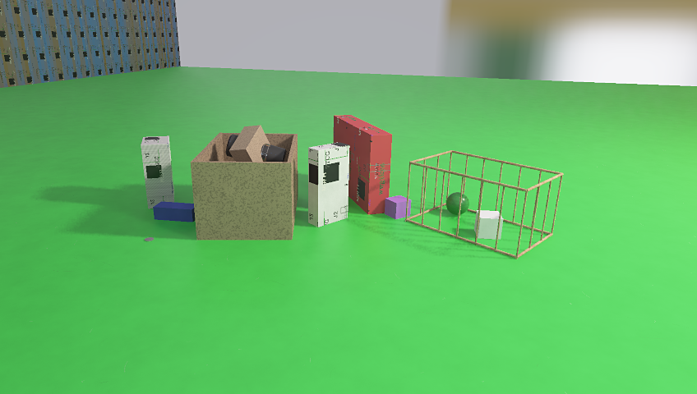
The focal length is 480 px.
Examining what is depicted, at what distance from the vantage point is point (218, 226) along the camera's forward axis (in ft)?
3.317

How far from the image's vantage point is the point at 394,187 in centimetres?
140.2

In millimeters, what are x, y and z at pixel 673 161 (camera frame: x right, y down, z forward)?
(1209, -133, 1795)

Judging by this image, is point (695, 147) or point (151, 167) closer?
point (151, 167)

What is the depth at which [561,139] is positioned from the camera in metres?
2.141

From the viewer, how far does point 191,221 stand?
1112 millimetres

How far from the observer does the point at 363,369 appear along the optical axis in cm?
63.8

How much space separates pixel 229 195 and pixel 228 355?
15.91 inches

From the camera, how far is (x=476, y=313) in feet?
2.538

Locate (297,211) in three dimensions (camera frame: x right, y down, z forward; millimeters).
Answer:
(-125, 36, 1197)

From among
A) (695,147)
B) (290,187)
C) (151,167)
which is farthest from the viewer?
(695,147)

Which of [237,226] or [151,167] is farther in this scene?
[151,167]

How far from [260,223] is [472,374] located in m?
0.544

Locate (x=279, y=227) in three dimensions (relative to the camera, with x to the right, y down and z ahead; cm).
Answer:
(-14.7, 6.5, 102.0)

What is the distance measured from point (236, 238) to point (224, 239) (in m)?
0.024

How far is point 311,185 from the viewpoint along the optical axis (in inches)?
42.80

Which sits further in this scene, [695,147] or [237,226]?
[695,147]

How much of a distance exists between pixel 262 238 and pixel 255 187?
114mm

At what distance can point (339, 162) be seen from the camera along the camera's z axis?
1094mm

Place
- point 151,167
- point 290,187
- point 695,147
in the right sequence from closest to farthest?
1. point 290,187
2. point 151,167
3. point 695,147

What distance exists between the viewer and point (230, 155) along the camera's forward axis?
3.668 ft

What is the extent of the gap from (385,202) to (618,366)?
63.1cm

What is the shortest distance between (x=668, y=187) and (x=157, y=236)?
1.456 m
